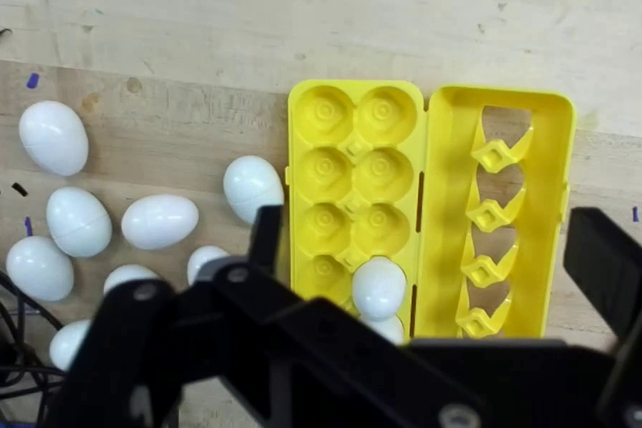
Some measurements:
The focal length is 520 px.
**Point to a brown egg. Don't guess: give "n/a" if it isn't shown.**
n/a

**Find the open yellow plastic egg holder. Give the pixel, then the depth in cm. Don't guess: give "n/a" if it isn't shown.**
(x=355, y=185), 41.8 centimetres

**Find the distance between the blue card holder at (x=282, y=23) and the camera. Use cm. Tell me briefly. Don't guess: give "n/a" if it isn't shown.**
n/a

**How wide is the smooth white egg at (x=379, y=287) where the fingers would close on it (cm)? Tell me briefly. Don't guess: give "n/a" if it isn't shown.**
Just about 4.3 centimetres.

